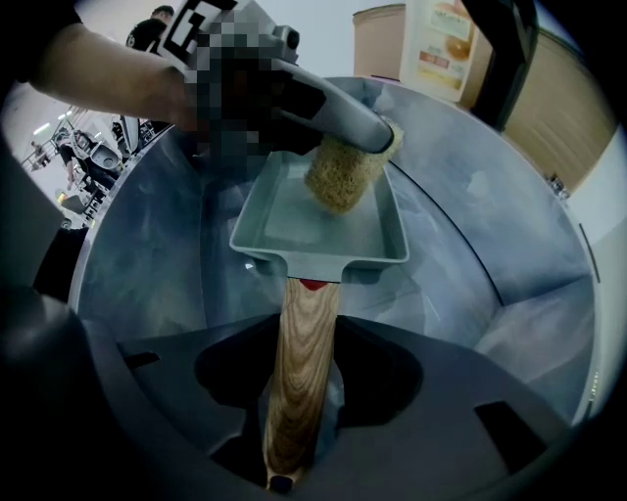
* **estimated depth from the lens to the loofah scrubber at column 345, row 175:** 0.117m
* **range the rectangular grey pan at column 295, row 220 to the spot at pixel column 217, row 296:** 0.125m
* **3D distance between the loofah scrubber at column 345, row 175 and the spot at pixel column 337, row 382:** 0.180m
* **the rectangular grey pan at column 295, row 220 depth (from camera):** 0.177m
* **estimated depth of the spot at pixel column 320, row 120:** 0.075m
